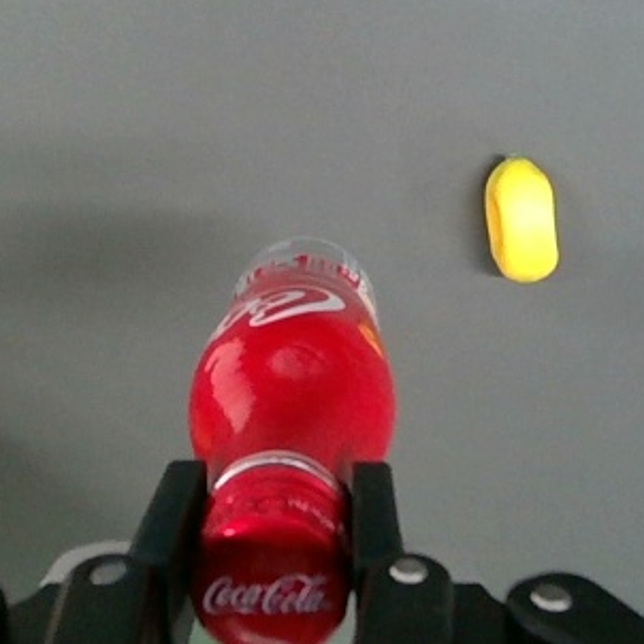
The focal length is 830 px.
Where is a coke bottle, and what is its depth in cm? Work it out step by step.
Location: (293, 391)
Edge pixels: (195, 448), (387, 448)
Size in pixels = 387 - 195 = 192 px
Actual size ≈ 4.2 cm
Distance from the camera = focal length · actual size / size in pixels = 830 · 4.2 / 192 = 18.2 cm
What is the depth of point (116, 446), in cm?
63.1
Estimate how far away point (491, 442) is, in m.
0.633
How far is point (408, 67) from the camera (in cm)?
54.4
